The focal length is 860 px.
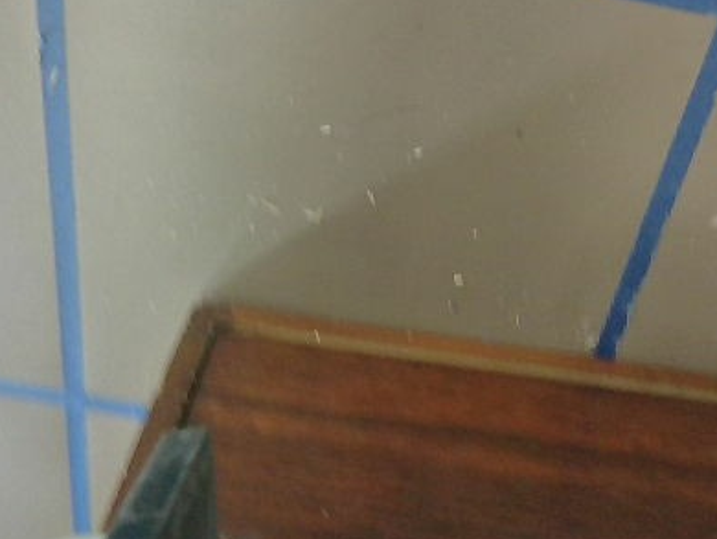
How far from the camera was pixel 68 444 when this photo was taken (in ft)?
1.473

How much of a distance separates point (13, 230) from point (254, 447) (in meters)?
0.145

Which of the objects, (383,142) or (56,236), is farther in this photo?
(56,236)

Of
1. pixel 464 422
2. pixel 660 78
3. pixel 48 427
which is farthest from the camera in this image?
pixel 48 427

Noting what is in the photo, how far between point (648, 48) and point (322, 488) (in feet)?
0.647

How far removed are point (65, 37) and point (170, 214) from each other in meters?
0.081

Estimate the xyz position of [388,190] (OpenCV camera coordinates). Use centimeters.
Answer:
(1.2, -3.2, 34.3)

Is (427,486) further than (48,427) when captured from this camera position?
No

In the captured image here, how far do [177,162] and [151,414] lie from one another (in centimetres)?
9.8

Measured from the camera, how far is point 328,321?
0.383 metres

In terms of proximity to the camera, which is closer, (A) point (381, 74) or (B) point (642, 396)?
(A) point (381, 74)

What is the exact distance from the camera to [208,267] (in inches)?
14.78

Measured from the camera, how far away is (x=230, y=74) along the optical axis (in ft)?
1.056

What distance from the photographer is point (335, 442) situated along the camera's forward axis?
0.336m

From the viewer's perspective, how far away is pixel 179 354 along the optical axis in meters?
0.354

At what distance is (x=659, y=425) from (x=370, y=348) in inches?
5.02

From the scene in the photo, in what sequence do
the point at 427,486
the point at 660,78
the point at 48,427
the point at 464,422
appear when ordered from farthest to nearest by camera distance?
the point at 48,427 > the point at 464,422 > the point at 427,486 > the point at 660,78

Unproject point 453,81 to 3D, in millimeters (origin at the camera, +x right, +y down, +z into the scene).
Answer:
(35, -69, 313)

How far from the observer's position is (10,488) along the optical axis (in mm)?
474

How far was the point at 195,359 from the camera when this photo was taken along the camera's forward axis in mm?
353

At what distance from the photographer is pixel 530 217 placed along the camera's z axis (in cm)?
34.3

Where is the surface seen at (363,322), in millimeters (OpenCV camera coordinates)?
(2, 23, 383)

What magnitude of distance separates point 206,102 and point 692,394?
240mm
